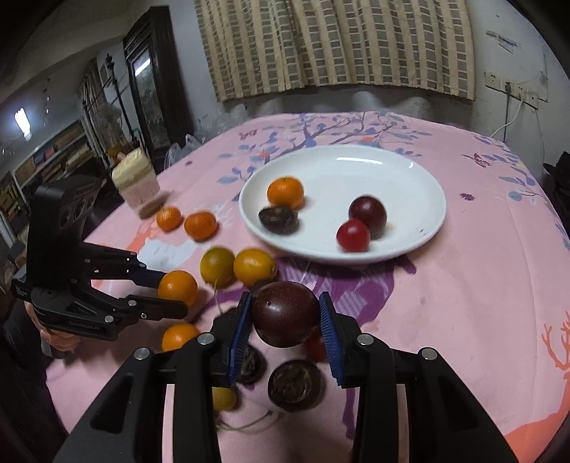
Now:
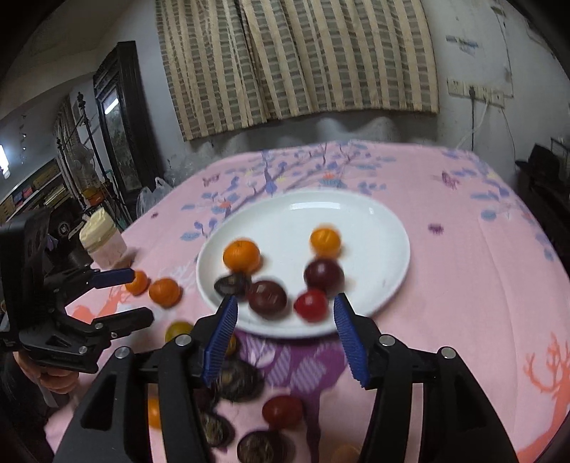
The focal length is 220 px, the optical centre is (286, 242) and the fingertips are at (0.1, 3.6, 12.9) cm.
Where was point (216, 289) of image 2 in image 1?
[261, 217]
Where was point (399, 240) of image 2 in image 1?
[436, 197]
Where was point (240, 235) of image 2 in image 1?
[284, 174]
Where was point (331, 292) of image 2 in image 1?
[373, 227]
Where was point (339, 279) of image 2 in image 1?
[383, 217]
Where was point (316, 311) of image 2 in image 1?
[360, 241]
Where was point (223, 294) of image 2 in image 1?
[267, 222]
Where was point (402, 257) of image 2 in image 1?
[439, 212]
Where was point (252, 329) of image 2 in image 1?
[296, 250]
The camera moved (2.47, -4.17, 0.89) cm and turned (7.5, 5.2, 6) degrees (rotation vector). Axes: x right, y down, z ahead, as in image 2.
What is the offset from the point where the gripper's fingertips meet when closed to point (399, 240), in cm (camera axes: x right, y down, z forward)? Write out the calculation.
In image 1: (436, 197)
Lens distortion: too large to triangulate
Depth: about 22.9 cm
Right of the camera: about 13.0 cm
Down from the camera: about -0.2 cm
From the fingertips = (right, down, depth) - fingertips = (13.0, -0.2, 22.9) - (0.1, 3.6, 12.9) = (12.9, -3.8, 10.0) cm
Between the fingers? no
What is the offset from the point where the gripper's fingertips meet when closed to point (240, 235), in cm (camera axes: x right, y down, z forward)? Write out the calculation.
In image 1: (284, 174)
Lens distortion: too large to triangulate
Depth: about 32.6 cm
Right of the camera: about -7.0 cm
Down from the camera: about -1.0 cm
From the fingertips = (right, down, depth) - fingertips = (-7.0, -1.0, 32.6) - (0.1, 3.6, 12.9) = (-7.1, -4.6, 19.7) cm
Between the fingers? no
